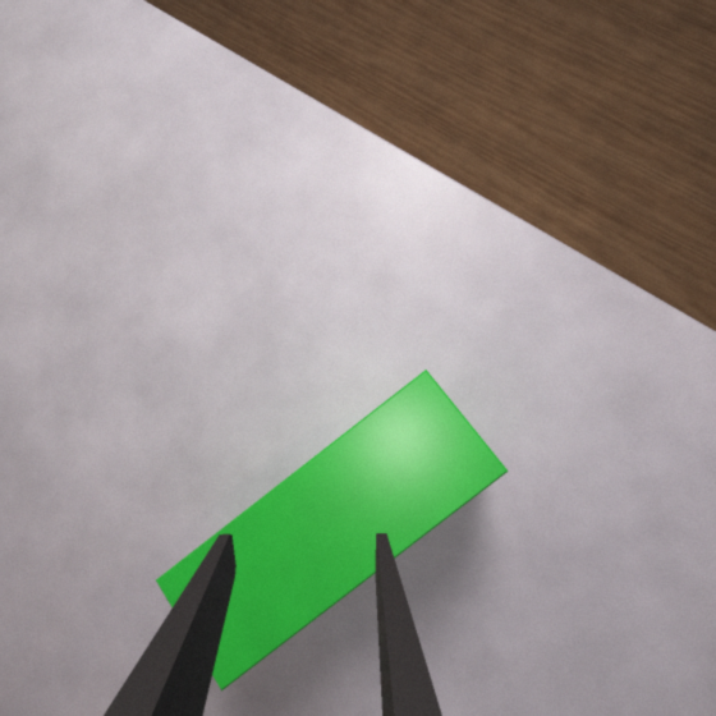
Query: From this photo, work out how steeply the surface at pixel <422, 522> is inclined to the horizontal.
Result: 0 degrees
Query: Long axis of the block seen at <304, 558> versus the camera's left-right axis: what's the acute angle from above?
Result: 37 degrees
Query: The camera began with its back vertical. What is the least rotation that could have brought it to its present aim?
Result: 79 degrees
